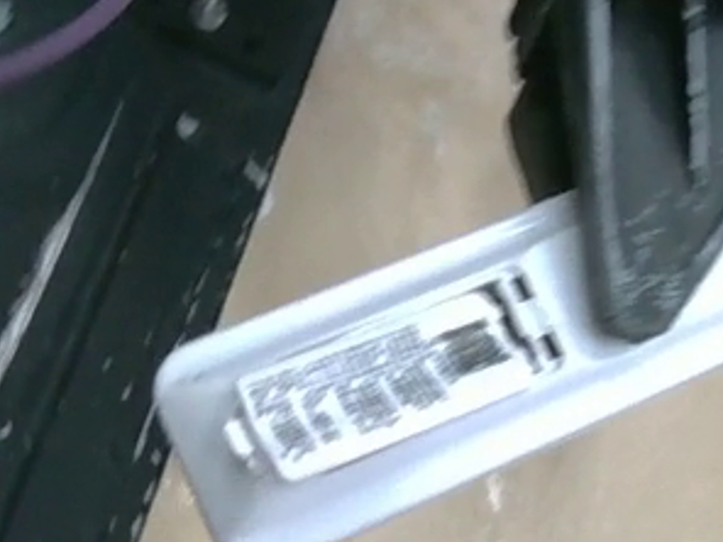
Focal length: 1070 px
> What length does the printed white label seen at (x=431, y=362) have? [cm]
roughly 5.6 cm
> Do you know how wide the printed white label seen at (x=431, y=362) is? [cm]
roughly 2.4 cm
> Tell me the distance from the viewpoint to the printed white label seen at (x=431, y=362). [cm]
roughly 21.1 cm
